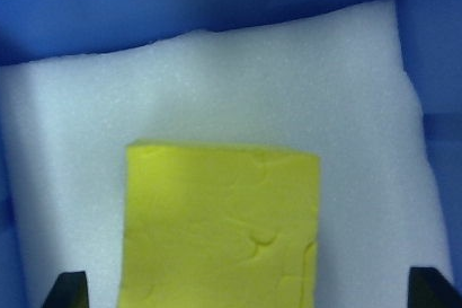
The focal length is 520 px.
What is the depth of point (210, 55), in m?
0.218
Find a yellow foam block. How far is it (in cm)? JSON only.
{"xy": [219, 243], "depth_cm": 15.4}
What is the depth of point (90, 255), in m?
0.209
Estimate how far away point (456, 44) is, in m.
0.186
